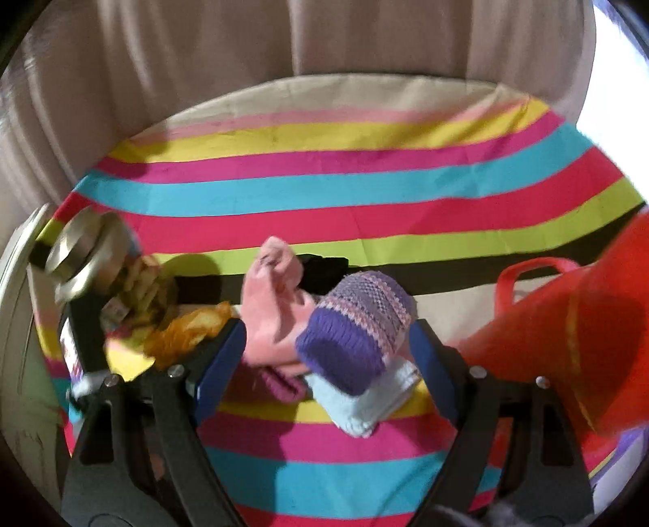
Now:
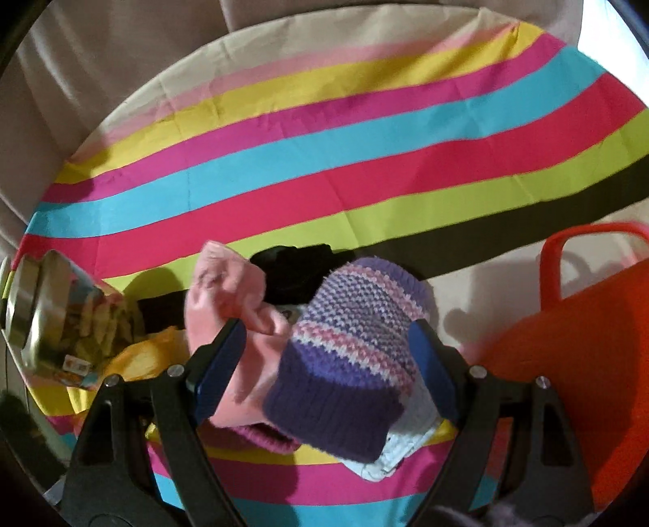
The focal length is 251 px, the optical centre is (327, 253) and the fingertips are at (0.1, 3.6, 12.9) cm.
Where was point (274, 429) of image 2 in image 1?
[286, 380]
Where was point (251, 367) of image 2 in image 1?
[286, 323]
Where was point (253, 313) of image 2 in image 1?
[291, 290]
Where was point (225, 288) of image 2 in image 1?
[277, 269]
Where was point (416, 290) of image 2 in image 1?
[404, 298]
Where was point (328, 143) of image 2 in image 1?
[356, 184]
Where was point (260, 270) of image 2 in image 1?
[300, 265]
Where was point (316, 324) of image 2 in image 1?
[337, 298]
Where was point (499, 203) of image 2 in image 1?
[480, 250]
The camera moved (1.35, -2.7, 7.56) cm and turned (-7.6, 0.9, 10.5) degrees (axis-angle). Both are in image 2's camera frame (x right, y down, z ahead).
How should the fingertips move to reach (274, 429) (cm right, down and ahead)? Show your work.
Same point in image 1: (286, 380)
Lens distortion: too large to triangulate
Depth by eye: about 12.8 cm
Right of the camera: about -3.4 cm
Down from the camera: about 11.2 cm
From the fingertips = (right, down, depth) - fingertips = (-3.4, 11.2, 12.8) - (0.1, 3.6, 12.9) = (-3.5, 7.6, -0.1) cm
Between the fingers? no
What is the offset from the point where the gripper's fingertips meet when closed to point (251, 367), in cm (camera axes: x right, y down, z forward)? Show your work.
Same point in image 1: (286, 323)
Lens distortion: too large to triangulate
Depth by eye: about 11.4 cm
Right of the camera: about -3.9 cm
Down from the camera: about 5.8 cm
From the fingertips = (right, down, depth) - fingertips = (-3.9, 5.8, 11.4) - (0.1, 3.6, 12.9) = (-4.0, 2.2, -1.5) cm
Between the fingers? maybe
